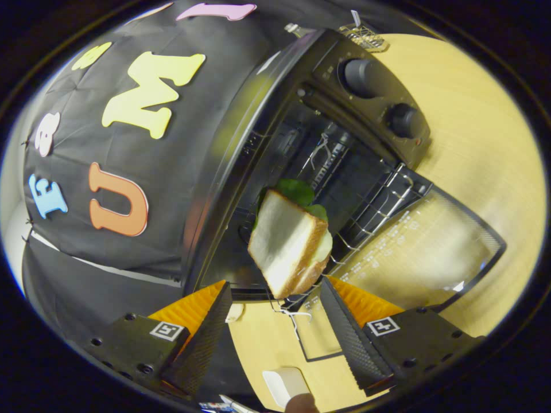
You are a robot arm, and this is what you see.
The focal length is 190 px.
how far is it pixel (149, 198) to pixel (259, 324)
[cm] approx. 56.5 centimeters
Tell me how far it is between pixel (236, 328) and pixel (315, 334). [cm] approx. 29.8 centimeters
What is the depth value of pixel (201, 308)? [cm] approx. 9.0 centimeters
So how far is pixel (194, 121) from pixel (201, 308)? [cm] approx. 57.2 centimeters
